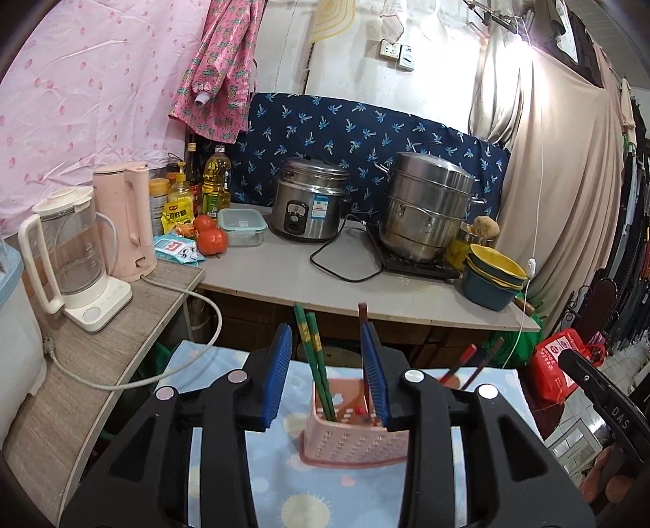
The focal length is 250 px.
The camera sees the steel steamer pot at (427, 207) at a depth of 0.663 metres.
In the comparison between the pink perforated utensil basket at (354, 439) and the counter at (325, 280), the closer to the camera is the pink perforated utensil basket.
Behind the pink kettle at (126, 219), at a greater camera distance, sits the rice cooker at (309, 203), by 0.385 metres.
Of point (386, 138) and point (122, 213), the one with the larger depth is point (386, 138).
